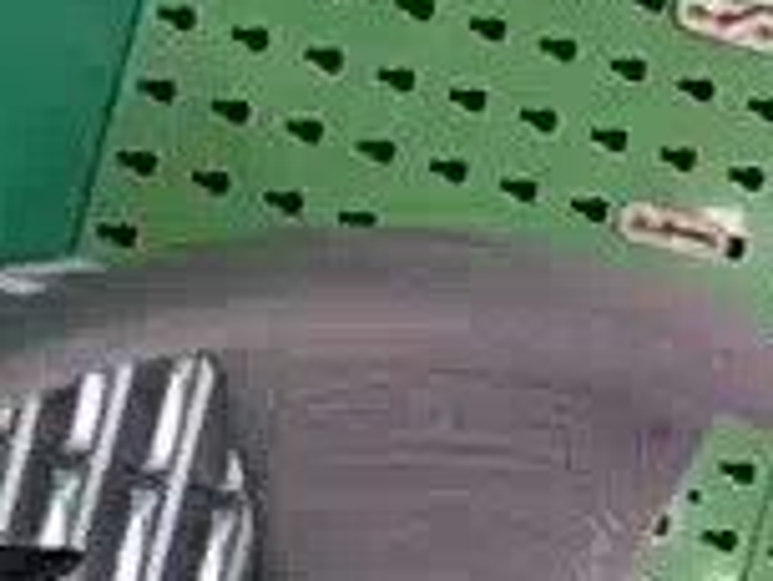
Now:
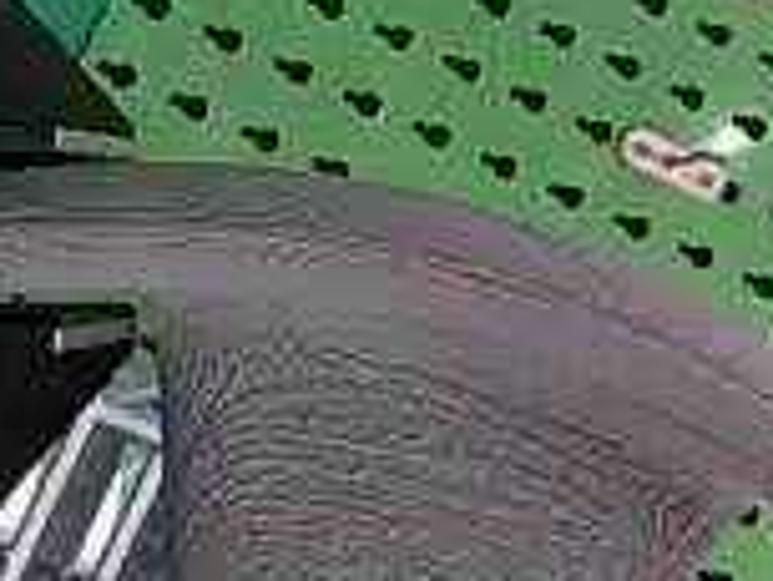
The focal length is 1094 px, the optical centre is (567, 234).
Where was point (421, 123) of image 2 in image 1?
[476, 19]
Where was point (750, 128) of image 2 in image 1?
out of view
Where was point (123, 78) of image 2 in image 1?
[185, 15]
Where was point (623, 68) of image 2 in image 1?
out of view
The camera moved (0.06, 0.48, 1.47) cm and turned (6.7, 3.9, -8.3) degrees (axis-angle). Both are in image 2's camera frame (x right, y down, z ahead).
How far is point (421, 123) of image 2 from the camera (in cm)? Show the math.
In image 1: (476, 19)
Lens distortion: small
Corrected for the turn = (476, 19) rotated by (-6.7, -3.9, 8.3) degrees = (425, 132)
Disparity in y = 132 - 123 = 9 px, too small to triangulate
Depth by eye ~ 72.5 cm
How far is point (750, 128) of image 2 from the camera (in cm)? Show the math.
In image 1: out of view, so can't triangulate
Depth by eye ~ 76.8 cm
